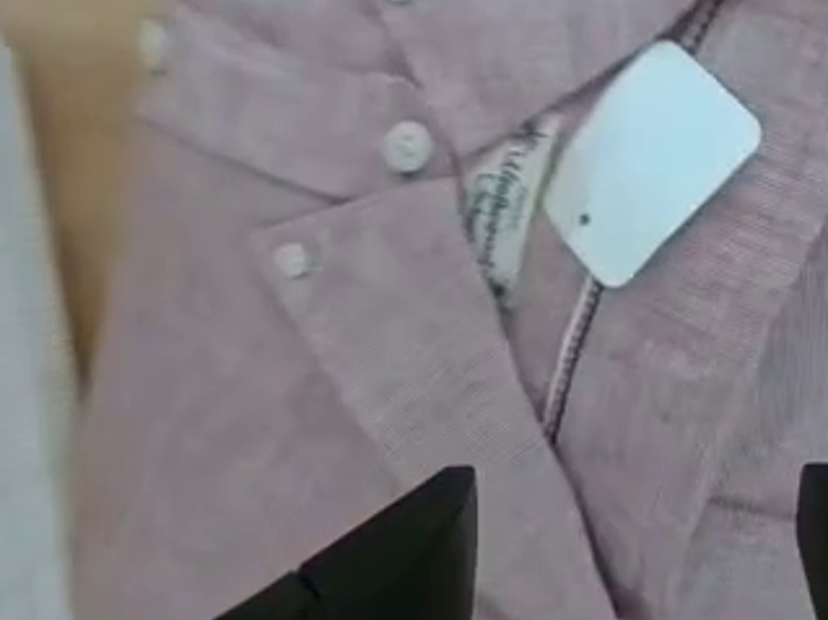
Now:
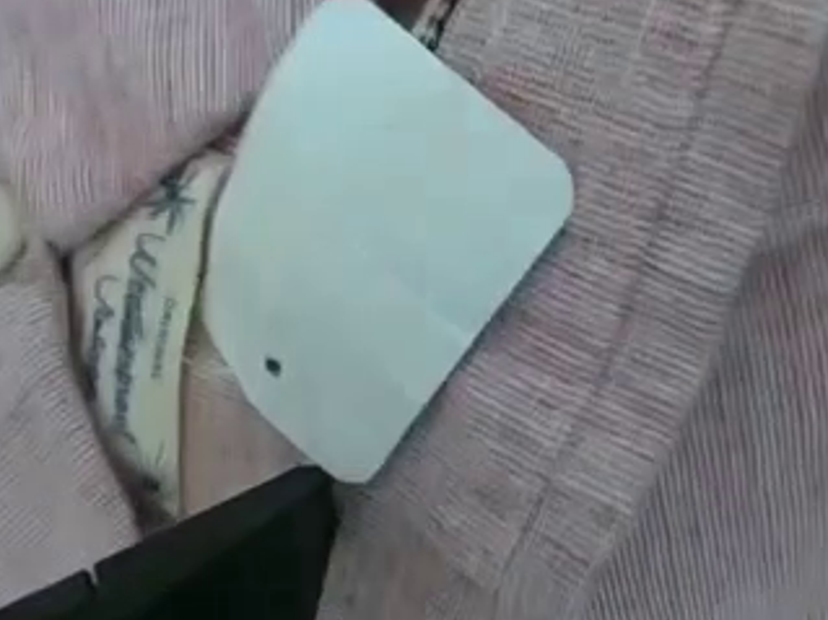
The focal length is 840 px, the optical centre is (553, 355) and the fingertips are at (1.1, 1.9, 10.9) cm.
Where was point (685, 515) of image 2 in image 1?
[795, 313]
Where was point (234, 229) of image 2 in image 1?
[574, 151]
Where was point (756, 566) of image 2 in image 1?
out of view
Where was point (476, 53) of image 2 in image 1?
[714, 66]
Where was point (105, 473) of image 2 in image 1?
[478, 284]
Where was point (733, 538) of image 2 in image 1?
[819, 329]
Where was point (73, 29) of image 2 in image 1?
[468, 37]
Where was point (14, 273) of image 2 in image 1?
[427, 172]
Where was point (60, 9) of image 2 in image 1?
[459, 25]
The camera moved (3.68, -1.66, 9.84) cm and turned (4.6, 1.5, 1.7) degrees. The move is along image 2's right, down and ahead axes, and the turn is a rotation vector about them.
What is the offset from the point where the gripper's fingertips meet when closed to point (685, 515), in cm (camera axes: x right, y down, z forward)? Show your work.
Same point in image 1: (795, 313)
Lens distortion: small
Corrected for the turn = (795, 313) rotated by (-4.6, -1.5, -1.7) degrees = (771, 374)
Parallax in y = 374 - 515 = -141 px
Pixels from centre = 374 - 355 = 19 px
Depth = (focal length * move down - pixels from centre * move ahead) / parallax = (840 * (-1.66) - 19 * 9.84) / (-141) = (-1394.4 - 186.96) / (-141) = -1581.36 / (-141) = 11.2 cm
Right of the camera = (x - centre x) * depth / focal length = (685 - 553) * 11.2 / 840 = 1.8 cm
Down from the camera = (y - centre y) * depth / focal length = (515 - 355) * 11.2 / 840 = 2.1 cm
Offset = (right, down, depth) - fingertips = (1.8, 2.1, 11.2) - (1.1, 1.9, 10.9) = (0.7, 0.2, 0.3) cm
Between the fingers? yes
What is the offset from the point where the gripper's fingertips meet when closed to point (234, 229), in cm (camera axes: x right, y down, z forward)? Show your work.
Same point in image 1: (574, 151)
Lens distortion: small
Corrected for the turn = (574, 151) rotated by (-4.6, -1.5, -1.7) degrees = (547, 221)
Parallax in x = 547 - 234 = 313 px
Pixels from centre = 547 - 553 = -6 px
Depth = (focal length * move right - pixels from centre * move ahead) / parallax = (840 * 3.68 - (-6) * 9.84) / 313 = (3091.2 - (-59.04)) / 313 = 3150.24 / 313 = 10.1 cm
Right of the camera = (x - centre x) * depth / focal length = (234 - 553) * 10.1 / 840 = -3.8 cm
Down from the camera = (y - centre y) * depth / focal length = (229 - 355) * 10.1 / 840 = -1.5 cm
Offset = (right, down, depth) - fingertips = (-3.8, -1.5, 10.1) - (1.1, 1.9, 10.9) = (-4.9, -3.4, -0.8) cm
Between the fingers? no
